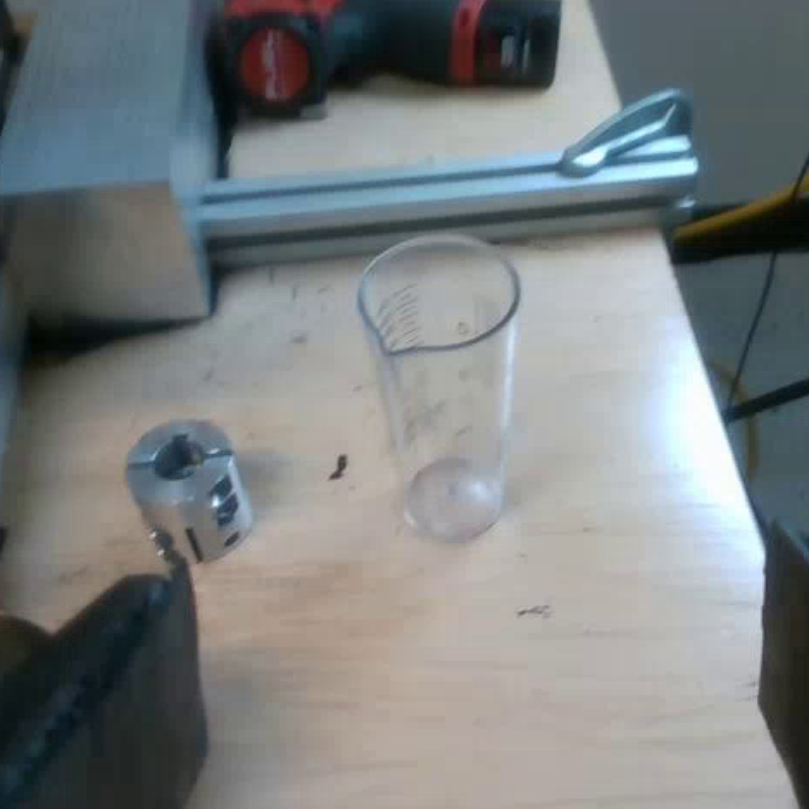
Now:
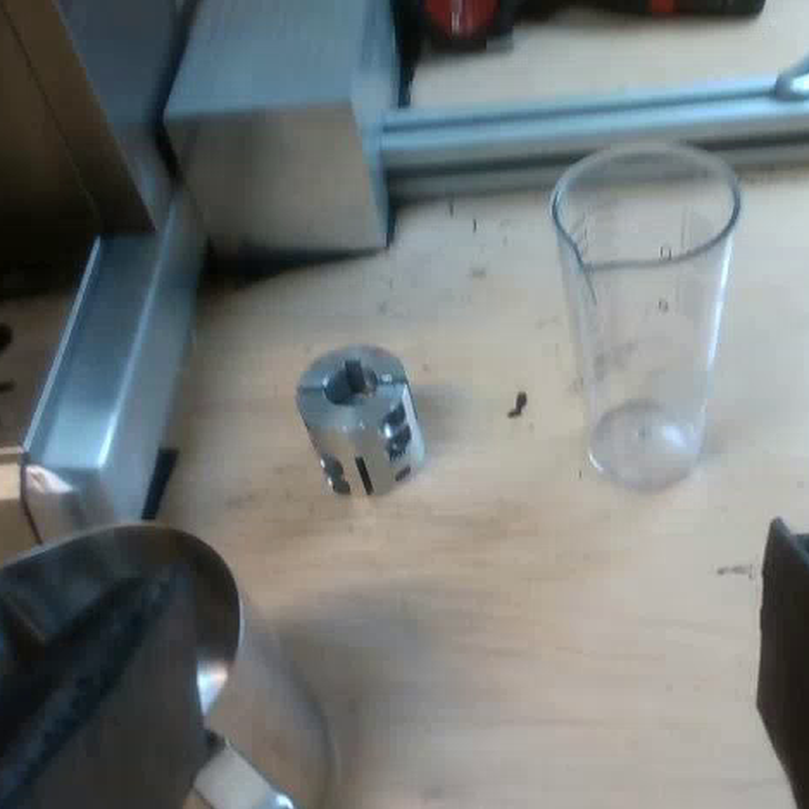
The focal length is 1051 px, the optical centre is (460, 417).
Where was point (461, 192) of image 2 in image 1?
[280, 259]
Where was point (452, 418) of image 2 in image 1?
[278, 481]
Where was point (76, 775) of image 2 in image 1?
on the gripper
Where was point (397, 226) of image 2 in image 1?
[220, 295]
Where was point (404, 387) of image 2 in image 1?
[230, 458]
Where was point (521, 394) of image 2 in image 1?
[342, 456]
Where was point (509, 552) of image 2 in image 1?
[334, 608]
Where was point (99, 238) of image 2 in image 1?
out of view
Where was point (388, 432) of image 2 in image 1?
[216, 501]
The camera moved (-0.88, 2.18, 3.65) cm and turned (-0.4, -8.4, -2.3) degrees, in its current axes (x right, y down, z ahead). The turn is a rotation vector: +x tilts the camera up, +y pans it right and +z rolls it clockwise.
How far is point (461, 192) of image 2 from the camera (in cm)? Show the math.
Match in image 1: (280, 259)
Lens distortion: small
Corrected for the turn = (280, 259) rotated by (0.4, 8.4, 2.3) degrees = (442, 250)
Parallax in y = 250 - 192 = 58 px
Pixels from centre = 250 - 417 = -167 px
Depth = (focal length * move down - pixels from centre * move ahead) / parallax = (1051 * 2.18 - (-167) * 3.65) / 58 = (2291.18 - (-609.55)) / 58 = 2900.73 / 58 = 50.0 cm
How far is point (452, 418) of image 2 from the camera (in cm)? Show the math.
Match in image 1: (278, 481)
Lens distortion: small
Corrected for the turn = (278, 481) rotated by (0.4, 8.4, 2.3) degrees = (432, 469)
Parallax in y = 469 - 418 = 51 px
Pixels from centre = 469 - 417 = 52 px
Depth = (focal length * move down - pixels from centre * move ahead) / parallax = (1051 * 2.18 - 52 * 3.65) / 51 = (2291.18 - 189.8) / 51 = 2101.38 / 51 = 41.2 cm
